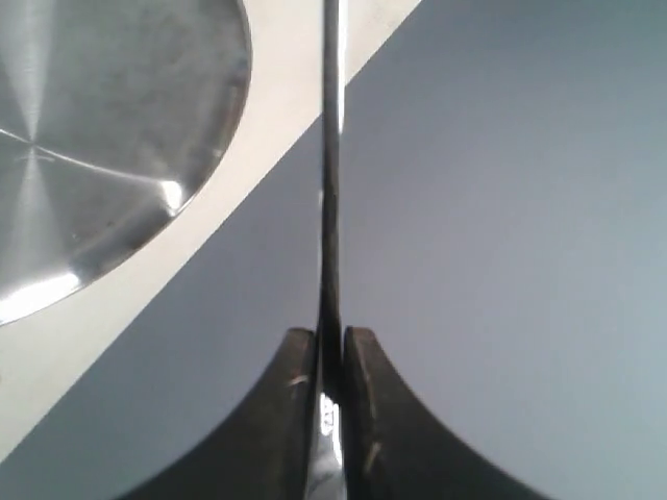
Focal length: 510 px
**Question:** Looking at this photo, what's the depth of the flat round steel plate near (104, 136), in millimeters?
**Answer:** 281 mm

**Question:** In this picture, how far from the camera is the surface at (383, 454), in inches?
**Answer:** 3 in

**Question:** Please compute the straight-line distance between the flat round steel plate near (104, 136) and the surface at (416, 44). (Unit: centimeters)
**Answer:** 33 cm

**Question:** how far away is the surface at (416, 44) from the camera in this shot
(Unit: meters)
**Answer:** 0.51 m

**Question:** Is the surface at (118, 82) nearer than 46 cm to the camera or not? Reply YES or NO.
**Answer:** YES

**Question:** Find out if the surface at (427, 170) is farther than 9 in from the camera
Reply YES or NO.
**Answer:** YES

